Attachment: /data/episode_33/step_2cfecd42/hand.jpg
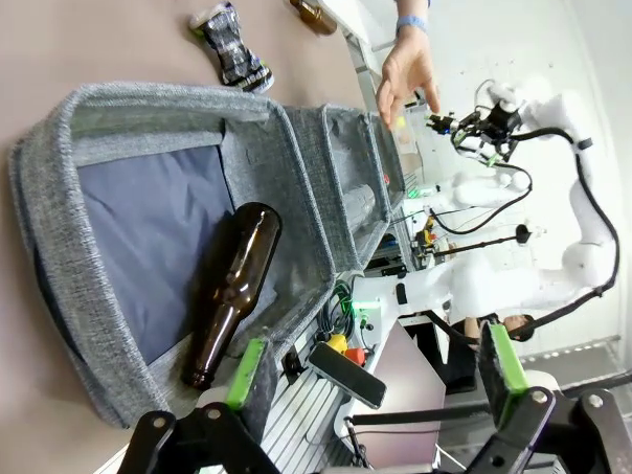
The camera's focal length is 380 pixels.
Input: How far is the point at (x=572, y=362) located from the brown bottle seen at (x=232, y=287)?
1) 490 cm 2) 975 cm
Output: 1
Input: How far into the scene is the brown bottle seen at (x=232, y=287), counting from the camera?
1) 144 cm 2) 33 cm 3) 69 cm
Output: 2
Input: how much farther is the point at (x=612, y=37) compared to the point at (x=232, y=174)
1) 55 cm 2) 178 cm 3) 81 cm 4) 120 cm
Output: 2
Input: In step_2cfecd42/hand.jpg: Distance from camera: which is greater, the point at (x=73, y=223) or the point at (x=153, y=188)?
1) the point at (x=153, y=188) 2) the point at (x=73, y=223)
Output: 1
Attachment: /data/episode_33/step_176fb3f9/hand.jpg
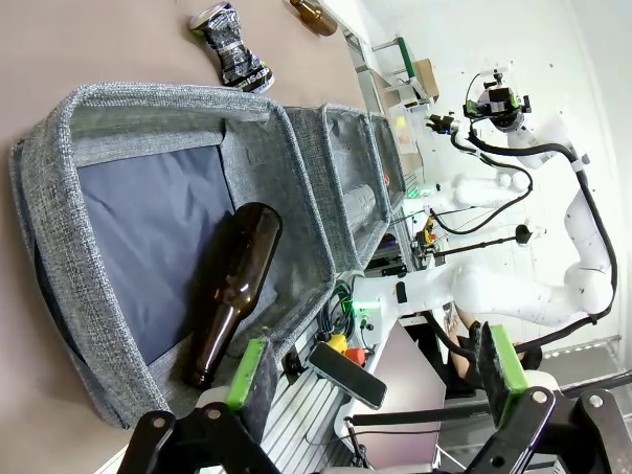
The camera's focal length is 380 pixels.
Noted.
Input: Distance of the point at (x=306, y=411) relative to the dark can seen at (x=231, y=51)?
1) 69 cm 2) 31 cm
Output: 1
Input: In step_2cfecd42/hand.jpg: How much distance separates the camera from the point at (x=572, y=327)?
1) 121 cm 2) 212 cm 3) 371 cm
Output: 3
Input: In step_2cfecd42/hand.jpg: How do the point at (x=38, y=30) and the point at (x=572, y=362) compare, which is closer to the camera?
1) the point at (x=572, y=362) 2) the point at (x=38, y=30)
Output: 2
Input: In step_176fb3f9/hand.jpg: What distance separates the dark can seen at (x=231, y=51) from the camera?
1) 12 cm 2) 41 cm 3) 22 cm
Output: 2
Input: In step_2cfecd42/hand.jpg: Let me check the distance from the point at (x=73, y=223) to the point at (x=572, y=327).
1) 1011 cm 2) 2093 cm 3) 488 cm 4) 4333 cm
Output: 3
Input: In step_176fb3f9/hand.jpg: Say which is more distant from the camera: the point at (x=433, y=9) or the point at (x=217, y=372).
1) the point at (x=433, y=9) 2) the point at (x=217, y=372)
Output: 1
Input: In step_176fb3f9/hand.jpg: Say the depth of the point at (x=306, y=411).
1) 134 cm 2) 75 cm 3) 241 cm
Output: 2
